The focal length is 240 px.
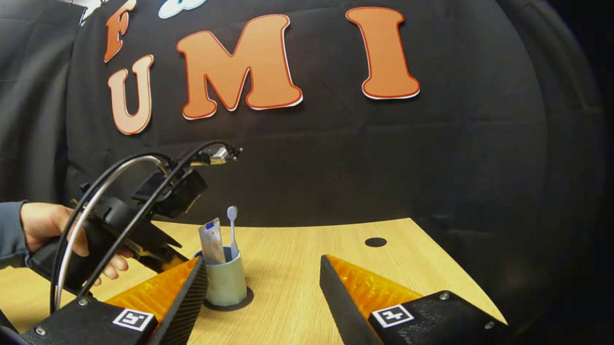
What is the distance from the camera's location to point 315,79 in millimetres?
516

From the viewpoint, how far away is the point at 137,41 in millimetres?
546

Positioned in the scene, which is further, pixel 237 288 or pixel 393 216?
pixel 393 216

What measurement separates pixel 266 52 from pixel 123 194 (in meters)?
0.807

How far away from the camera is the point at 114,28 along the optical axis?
0.546 metres

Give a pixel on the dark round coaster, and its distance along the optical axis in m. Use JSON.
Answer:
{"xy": [228, 304], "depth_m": 0.292}

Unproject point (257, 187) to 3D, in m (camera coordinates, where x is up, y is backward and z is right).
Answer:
(-0.045, -0.618, -0.133)

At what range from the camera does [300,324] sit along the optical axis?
25.5 centimetres

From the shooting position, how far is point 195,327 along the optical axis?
230mm

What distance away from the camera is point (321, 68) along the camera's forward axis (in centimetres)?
50.7

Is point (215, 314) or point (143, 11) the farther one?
point (143, 11)

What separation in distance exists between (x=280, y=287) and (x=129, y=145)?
0.750m

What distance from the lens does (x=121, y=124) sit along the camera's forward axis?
0.645m

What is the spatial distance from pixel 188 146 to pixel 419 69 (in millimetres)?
679

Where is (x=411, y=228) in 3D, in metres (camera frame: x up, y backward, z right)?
(-0.159, -0.533, 0.270)

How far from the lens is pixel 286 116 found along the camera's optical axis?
55.4cm

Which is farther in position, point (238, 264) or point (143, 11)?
point (143, 11)

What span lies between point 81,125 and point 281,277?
1.050m
